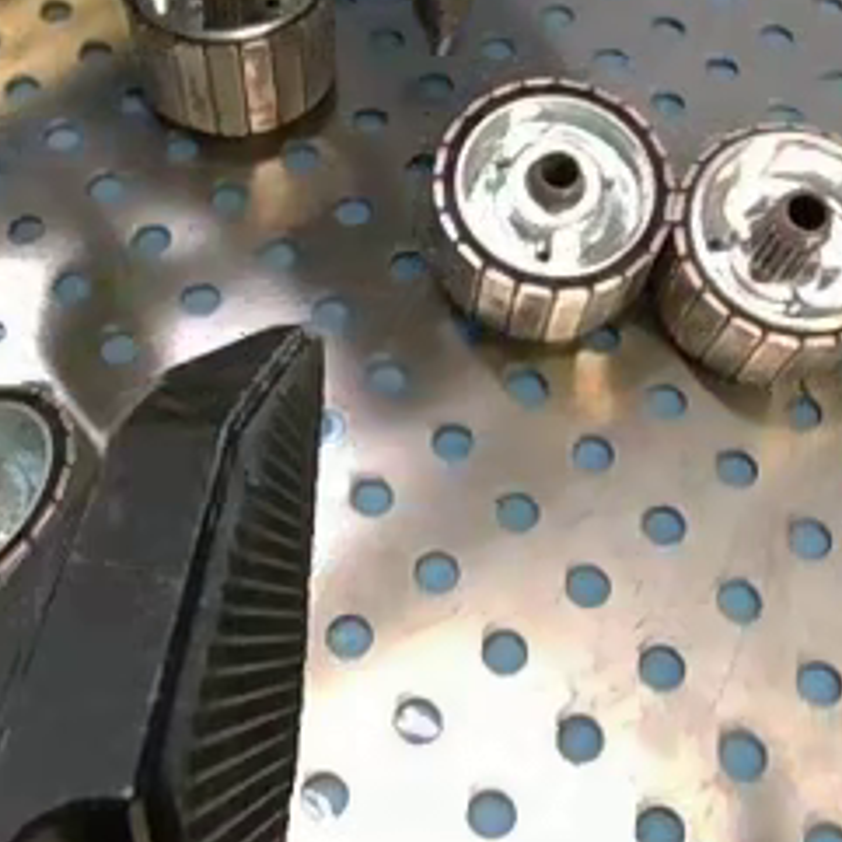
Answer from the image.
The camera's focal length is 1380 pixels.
Prompt: So that the arms' paths don't cross, which object should the left-hand arm in the image handle, the metal roller located at x=791, y=239 or the faceted silver roller located at x=550, y=186?
Response: the faceted silver roller

Prompt: If a robot correctly reported which side of the metal roller located at x=791, y=239 the faceted silver roller located at x=550, y=186 is on, what did it report, left or right?
Response: left

